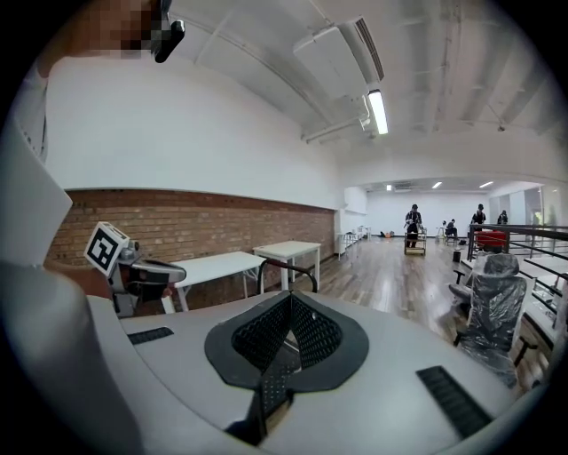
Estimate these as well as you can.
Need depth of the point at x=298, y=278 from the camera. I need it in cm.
Somewhere near 245.5 centimetres.

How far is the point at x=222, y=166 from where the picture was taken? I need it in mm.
1264 millimetres.

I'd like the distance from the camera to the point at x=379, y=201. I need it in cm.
Estimated at 571.5 centimetres.

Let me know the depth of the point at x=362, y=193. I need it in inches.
Estimated at 222.7 inches.

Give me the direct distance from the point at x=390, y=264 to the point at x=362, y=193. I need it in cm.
The distance is about 392.2 centimetres.

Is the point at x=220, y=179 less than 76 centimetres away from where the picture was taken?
No

